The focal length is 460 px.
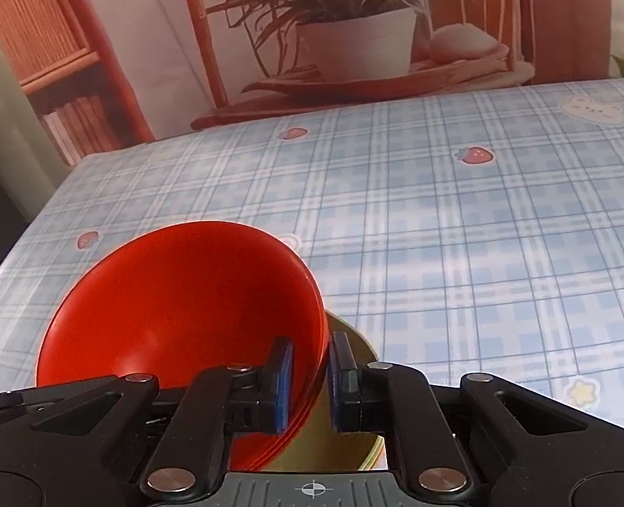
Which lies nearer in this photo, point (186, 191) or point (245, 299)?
point (245, 299)

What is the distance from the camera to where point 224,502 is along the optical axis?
2.11 inches

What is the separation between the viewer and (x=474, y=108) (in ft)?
1.304

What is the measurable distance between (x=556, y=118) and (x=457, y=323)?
233 mm

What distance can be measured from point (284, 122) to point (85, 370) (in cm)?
36.4

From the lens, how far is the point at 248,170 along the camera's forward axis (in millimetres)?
410

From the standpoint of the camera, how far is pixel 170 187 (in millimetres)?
427

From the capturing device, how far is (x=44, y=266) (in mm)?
391

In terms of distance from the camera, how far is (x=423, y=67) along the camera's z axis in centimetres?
51.7

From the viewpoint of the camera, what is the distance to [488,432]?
0.233 feet

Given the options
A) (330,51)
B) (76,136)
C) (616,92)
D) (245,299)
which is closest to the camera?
(245,299)

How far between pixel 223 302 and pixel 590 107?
0.369m

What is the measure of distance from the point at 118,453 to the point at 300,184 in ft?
1.052

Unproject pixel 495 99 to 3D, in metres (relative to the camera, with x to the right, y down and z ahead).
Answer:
(0.177, -0.148, 0.402)

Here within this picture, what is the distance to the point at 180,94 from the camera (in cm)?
58.2

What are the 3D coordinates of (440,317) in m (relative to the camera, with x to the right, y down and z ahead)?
(0.071, 0.036, 0.248)

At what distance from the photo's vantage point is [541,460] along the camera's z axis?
0.190ft

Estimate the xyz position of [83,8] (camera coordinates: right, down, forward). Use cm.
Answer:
(-30.1, -31.8, 48.7)

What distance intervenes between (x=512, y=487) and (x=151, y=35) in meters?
0.607

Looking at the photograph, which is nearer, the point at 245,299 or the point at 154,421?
the point at 154,421

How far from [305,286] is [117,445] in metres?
0.088

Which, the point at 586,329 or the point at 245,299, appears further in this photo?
the point at 586,329

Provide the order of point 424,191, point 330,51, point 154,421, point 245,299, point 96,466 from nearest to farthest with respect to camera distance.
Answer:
point 96,466, point 154,421, point 245,299, point 424,191, point 330,51
